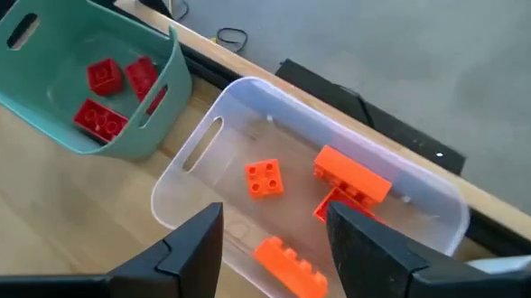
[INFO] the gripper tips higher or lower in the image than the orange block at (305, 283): Higher.
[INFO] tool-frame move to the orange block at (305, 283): Right by 3 centimeters / down by 12 centimeters / forward by 9 centimeters.
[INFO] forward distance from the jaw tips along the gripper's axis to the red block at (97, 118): 22 centimeters.
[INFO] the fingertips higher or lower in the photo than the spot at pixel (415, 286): Higher.
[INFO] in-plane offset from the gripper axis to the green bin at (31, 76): Left by 27 centimeters / up by 3 centimeters.
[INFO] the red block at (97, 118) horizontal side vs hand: Left.
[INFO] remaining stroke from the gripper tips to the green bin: 26 centimeters.
